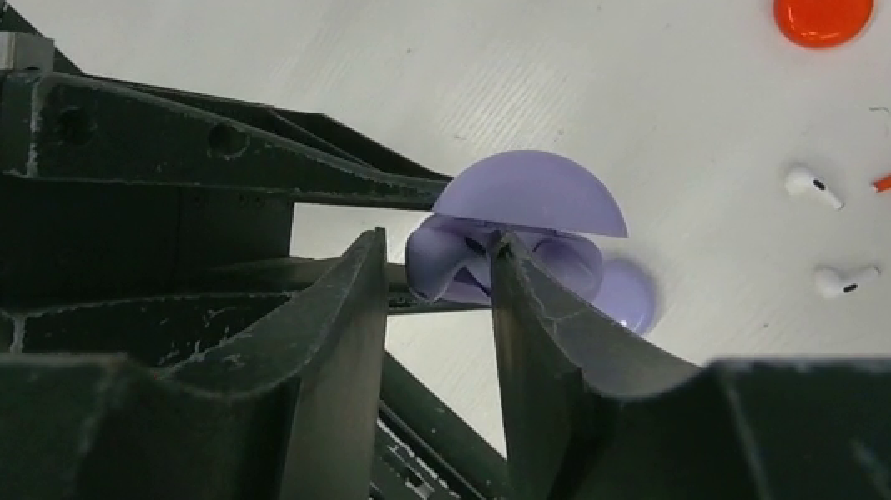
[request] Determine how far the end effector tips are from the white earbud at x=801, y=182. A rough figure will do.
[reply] Approximately 0.29 meters.
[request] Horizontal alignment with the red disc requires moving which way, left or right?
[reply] Right.
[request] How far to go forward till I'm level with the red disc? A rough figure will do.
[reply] Approximately 0.21 meters.
